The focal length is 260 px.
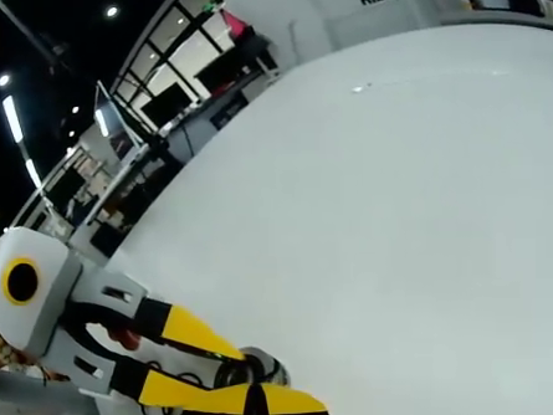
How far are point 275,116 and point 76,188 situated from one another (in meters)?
3.40

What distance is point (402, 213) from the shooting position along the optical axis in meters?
0.17

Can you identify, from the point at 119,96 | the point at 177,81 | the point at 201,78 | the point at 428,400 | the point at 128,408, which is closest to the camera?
the point at 428,400

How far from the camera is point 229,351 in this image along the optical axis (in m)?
0.12

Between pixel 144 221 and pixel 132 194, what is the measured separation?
304.6cm

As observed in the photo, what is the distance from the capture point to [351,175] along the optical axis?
0.24 m

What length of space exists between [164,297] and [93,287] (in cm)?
13.1

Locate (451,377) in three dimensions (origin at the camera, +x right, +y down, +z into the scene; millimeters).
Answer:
(83, 71, 81)

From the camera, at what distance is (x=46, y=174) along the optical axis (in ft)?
12.21

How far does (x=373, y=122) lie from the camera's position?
29.6 cm

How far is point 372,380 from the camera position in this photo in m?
0.10

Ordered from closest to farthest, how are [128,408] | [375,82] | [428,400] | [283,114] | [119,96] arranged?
[428,400]
[128,408]
[375,82]
[283,114]
[119,96]

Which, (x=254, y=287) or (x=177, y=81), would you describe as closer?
(x=254, y=287)

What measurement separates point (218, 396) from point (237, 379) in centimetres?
3.9

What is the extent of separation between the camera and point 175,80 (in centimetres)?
362.1

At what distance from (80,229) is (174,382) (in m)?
3.75

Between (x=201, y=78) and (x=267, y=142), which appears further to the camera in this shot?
(x=201, y=78)

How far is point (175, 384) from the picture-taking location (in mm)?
103

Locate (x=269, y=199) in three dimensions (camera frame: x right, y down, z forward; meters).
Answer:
(-0.008, -0.009, 0.285)

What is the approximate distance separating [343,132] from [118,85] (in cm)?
510.7

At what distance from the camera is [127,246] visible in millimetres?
484

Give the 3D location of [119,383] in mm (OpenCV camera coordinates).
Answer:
(-84, 92, 99)

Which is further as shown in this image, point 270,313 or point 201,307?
point 201,307
